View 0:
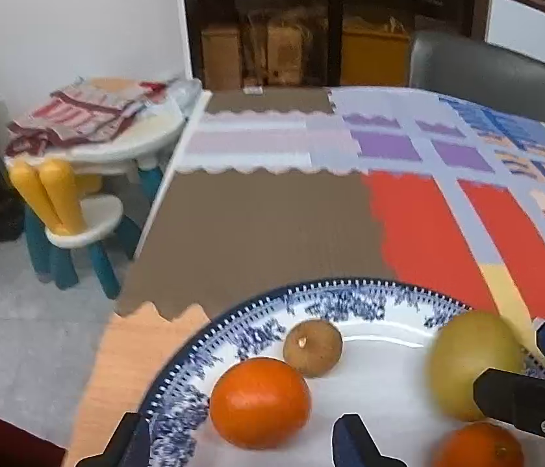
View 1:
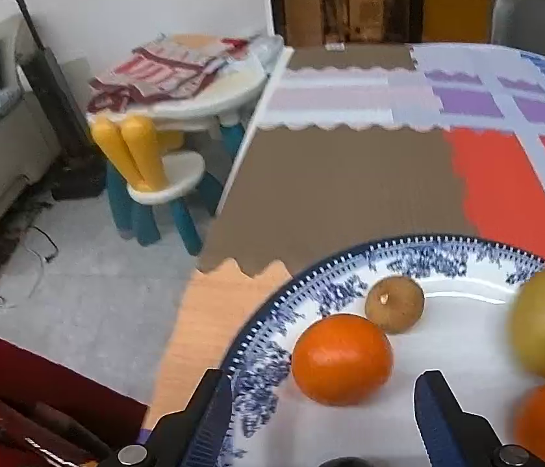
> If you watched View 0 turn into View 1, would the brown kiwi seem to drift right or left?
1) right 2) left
1
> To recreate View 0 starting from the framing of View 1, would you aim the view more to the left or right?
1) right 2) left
1
